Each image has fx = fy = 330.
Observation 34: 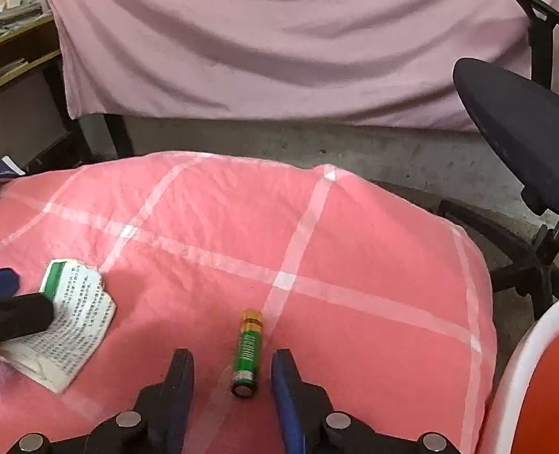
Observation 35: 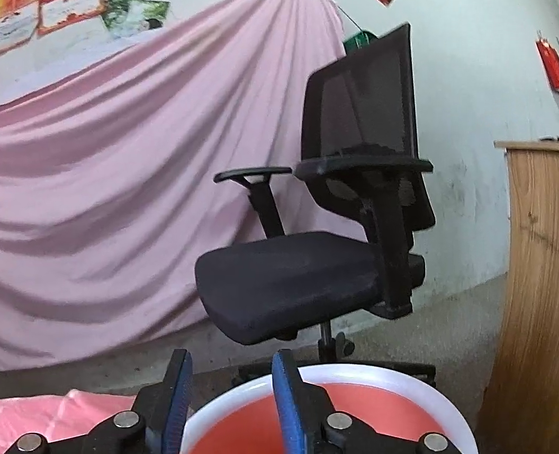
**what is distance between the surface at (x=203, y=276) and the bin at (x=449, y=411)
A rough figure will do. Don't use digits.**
Fifty-eight centimetres.

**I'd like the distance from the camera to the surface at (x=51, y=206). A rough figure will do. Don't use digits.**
Eighty-six centimetres.

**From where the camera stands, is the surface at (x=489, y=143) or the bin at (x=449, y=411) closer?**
The bin at (x=449, y=411).

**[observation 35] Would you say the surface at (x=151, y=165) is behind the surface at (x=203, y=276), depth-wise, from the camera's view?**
Yes.

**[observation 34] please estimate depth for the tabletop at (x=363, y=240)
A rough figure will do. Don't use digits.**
Eighteen centimetres.

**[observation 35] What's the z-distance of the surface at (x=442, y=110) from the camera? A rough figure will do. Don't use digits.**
One hundred twenty-nine centimetres.

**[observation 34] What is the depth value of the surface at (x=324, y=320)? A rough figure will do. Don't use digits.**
Fourteen centimetres.

